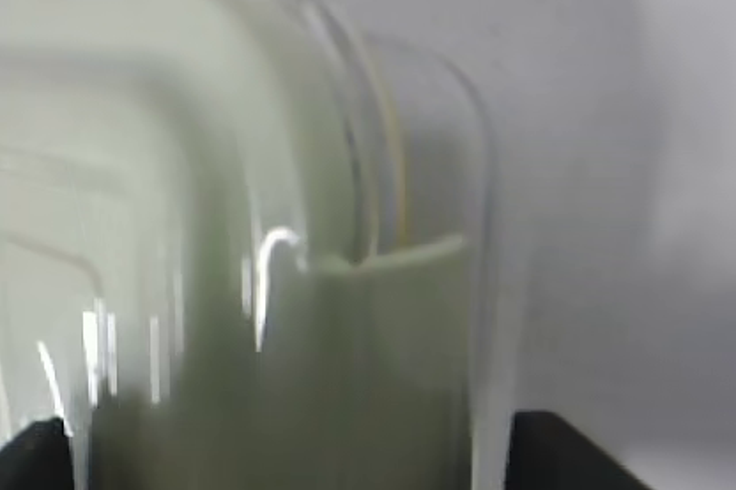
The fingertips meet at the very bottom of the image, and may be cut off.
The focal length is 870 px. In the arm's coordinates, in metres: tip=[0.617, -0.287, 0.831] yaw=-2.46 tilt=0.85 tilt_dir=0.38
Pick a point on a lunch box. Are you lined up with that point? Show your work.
Lunch box: at (204, 358)
Going straight down, the gripper lands at: (285, 473)
Error right in the image ≈ 0.007 m, ignoring height (the point only appears left of the landing spot because of the viewpoint)
Error up in the image ≈ 0.023 m
Image right, in the arm's axes = (cos(yaw), sin(yaw)) = (cos(-2.46), sin(-2.46)) = (-0.777, -0.630)
Image up, in the arm's axes = (-sin(yaw), cos(yaw)) = (0.630, -0.777)
Move = error right × image right + error up × image up = 0.007 × (-0.777, -0.630) + 0.023 × (0.630, -0.777) = (0.009, -0.022) m
Target = tip + move = (0.617, -0.287) + (0.009, -0.022) = (0.626, -0.309) m
Length of the move = √(0.009² + (-0.022)²) = 0.024 m
Lined up (within 0.02 m)? 0.024 ≥ 0.02, so no
